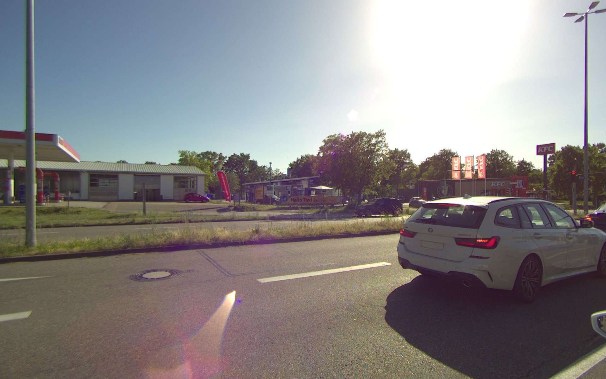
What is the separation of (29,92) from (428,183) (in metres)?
80.3

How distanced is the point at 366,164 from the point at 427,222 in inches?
1139

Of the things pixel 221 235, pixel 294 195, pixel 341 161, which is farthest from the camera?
pixel 294 195

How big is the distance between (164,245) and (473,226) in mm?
6897

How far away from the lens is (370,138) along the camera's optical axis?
108 feet

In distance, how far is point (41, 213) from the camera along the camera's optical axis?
2045 centimetres

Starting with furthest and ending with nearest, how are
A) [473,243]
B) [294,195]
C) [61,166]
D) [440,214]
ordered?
[61,166] > [294,195] > [440,214] > [473,243]

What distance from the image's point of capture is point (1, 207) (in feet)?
75.3

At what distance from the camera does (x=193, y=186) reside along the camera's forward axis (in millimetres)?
55331

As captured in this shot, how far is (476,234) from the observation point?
4.16 metres

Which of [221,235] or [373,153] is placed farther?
[373,153]

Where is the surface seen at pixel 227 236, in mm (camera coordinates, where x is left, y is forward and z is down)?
(2225, 8871, 1227)

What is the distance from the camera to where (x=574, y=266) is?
5.31 meters

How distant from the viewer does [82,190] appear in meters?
46.9

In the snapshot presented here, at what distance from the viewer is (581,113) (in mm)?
22533

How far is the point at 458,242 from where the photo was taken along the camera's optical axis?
4384mm

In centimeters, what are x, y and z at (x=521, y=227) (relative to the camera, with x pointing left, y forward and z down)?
(-316, 454, 49)

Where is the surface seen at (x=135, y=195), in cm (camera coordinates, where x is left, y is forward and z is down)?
(2795, 5122, 67)

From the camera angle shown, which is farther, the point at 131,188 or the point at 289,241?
the point at 131,188

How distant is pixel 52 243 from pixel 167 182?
4902cm

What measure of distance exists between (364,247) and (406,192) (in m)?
75.5

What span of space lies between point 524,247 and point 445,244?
1.07 meters

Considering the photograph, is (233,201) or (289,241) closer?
(289,241)
